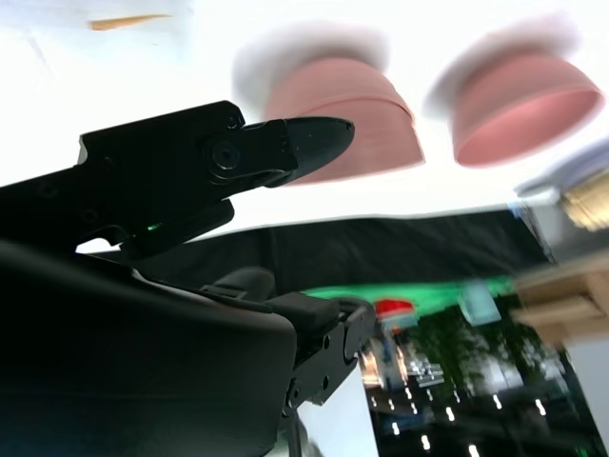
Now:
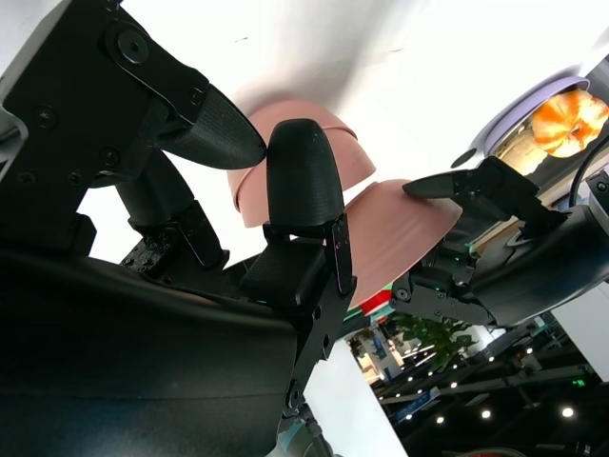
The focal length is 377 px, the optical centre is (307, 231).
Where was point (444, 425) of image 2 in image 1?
[429, 452]
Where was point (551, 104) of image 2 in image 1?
out of view
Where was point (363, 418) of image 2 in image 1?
[349, 418]
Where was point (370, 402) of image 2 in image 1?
[360, 405]
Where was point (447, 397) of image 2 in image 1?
[441, 426]
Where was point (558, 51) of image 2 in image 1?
out of view
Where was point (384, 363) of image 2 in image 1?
[388, 372]
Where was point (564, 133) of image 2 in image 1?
out of view
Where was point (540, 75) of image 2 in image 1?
out of view
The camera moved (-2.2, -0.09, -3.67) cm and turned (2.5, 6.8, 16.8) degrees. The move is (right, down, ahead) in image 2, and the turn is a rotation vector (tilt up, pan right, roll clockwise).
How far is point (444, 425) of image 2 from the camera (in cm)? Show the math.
In image 1: (429, 452)
Lens distortion: small
With the camera's turn undone = (429, 452) rotated by (-2.5, -6.8, -16.8) degrees = (443, 427)
Disparity in y = 427 - 425 = 2 px, too small to triangulate
Estimated depth ~ 474.6 cm
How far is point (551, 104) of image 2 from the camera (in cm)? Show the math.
In image 1: out of view, so can't triangulate
Estimated depth ~ 60.1 cm
